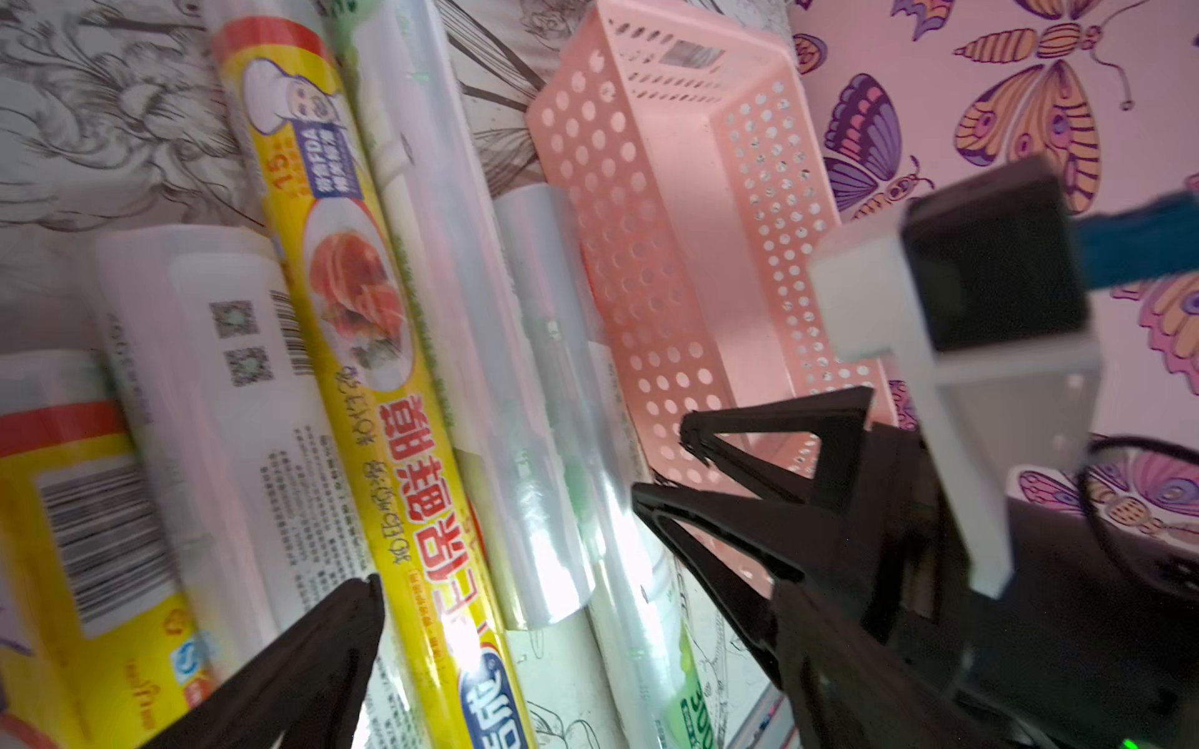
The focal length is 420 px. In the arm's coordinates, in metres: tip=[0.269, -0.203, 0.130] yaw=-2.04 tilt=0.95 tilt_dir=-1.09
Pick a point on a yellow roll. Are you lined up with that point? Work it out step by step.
Yellow roll: pixel (363, 363)
Where the gripper would land if lowered straight down: (443, 558)
Gap right in the picture ≈ -0.035 m
Gap up in the picture ≈ 0.063 m
Picture right, in the arm's axes = (cos(yaw), sin(yaw)) = (cos(-2.04), sin(-2.04)) = (-0.452, -0.892)
Picture up, in the arm's axes = (-sin(yaw), cos(yaw)) = (0.892, -0.452)
Move = gap right × picture right + gap up × picture up = -0.035 × (-0.452, -0.892) + 0.063 × (0.892, -0.452) = (0.072, 0.003) m
New position = tip + move = (0.269, -0.203) + (0.072, 0.003) = (0.341, -0.200) m
Distance to move = √(0.072² + 0.003²) = 0.072 m
Lined up (within 0.02 m)? 0.072 ≥ 0.02, so no
